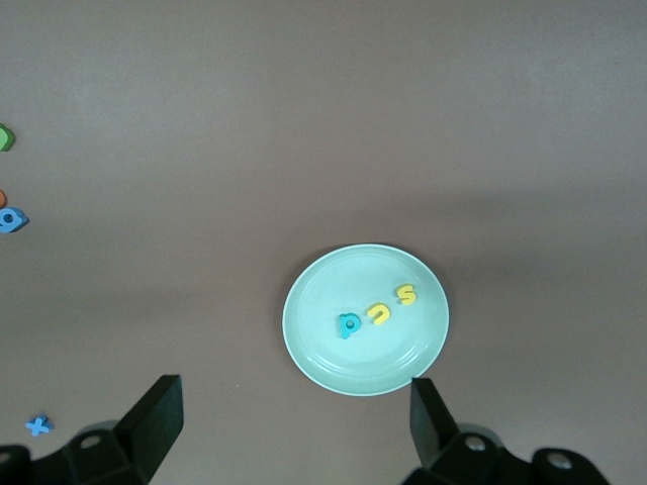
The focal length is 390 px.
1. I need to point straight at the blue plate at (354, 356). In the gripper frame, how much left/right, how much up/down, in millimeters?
right by 50 and down by 121
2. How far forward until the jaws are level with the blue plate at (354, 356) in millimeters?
322
